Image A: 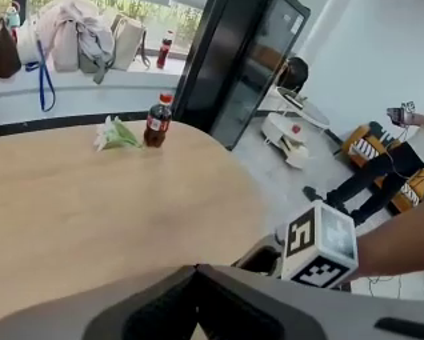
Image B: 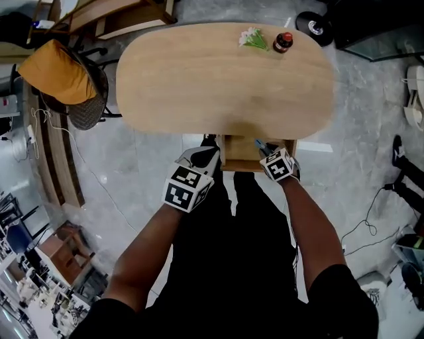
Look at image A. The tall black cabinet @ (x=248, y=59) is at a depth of 0.915 m.
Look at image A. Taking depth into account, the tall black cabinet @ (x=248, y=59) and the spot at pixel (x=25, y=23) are 1.130 m apart.
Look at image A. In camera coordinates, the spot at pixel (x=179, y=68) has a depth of 1.281 m.
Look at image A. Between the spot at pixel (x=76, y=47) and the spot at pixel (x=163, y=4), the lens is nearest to the spot at pixel (x=76, y=47).
